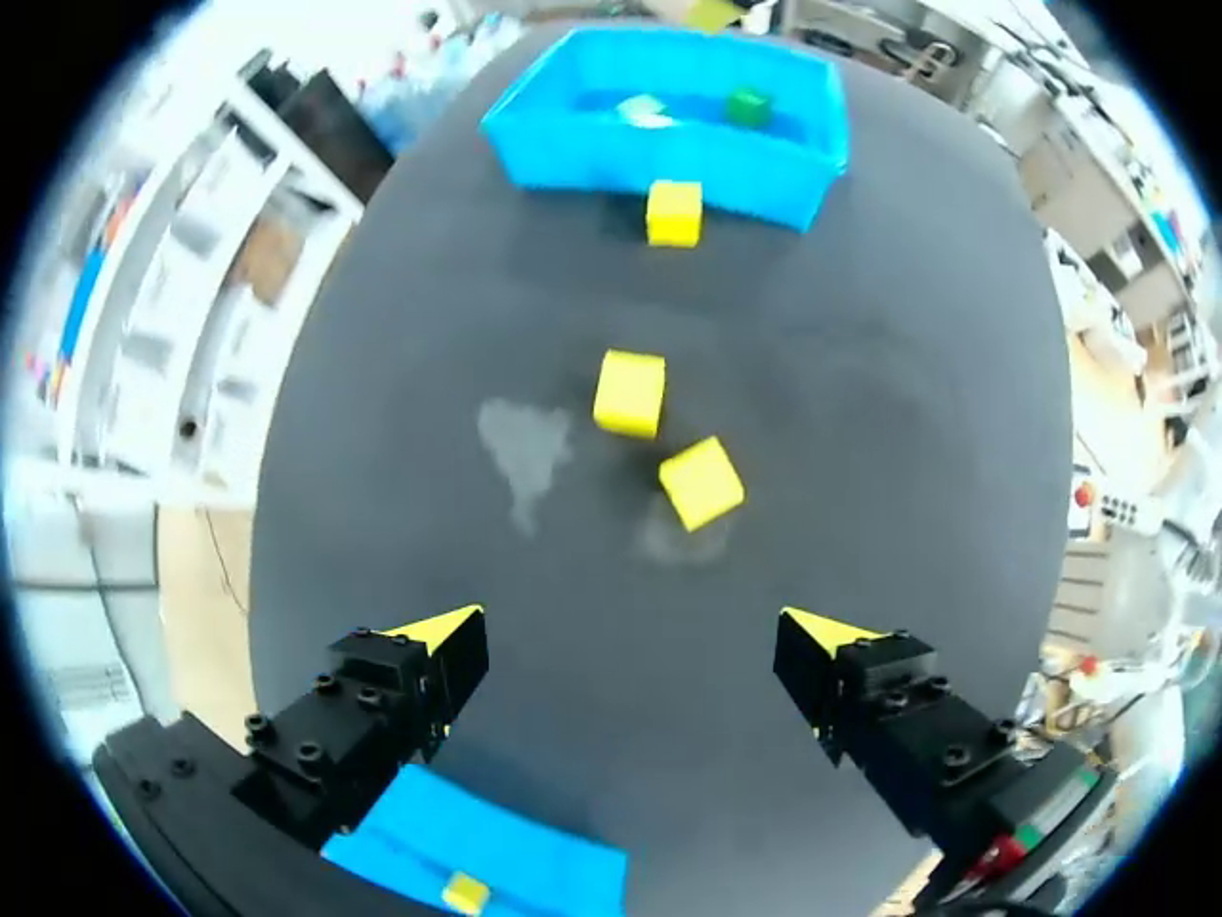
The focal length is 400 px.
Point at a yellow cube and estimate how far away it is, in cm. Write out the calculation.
Pixel: (701, 486)
Opposite edges: (685, 452), (718, 514)
Size in the image = sqrt((718 - 685)**2 + (514 - 452)**2) = 70 px
Physical size ~ 3.3 cm
Depth = focal length * physical size / size in the image = 400 * 3.3 / 70 = 18.9 cm
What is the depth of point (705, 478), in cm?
18.5
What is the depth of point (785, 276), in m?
0.22
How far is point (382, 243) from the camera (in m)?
0.26
